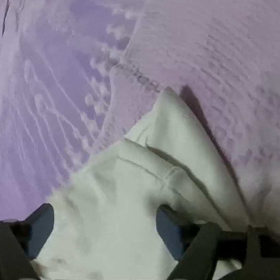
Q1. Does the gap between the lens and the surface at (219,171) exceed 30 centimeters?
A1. No.

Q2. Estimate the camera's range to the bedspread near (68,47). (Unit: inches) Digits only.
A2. 13.6

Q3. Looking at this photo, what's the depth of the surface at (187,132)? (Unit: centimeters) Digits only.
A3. 15.0

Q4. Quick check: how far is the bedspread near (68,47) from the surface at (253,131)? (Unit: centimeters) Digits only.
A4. 29.2

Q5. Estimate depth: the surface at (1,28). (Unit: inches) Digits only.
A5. 35.2

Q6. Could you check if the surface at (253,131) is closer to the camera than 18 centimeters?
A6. Yes.

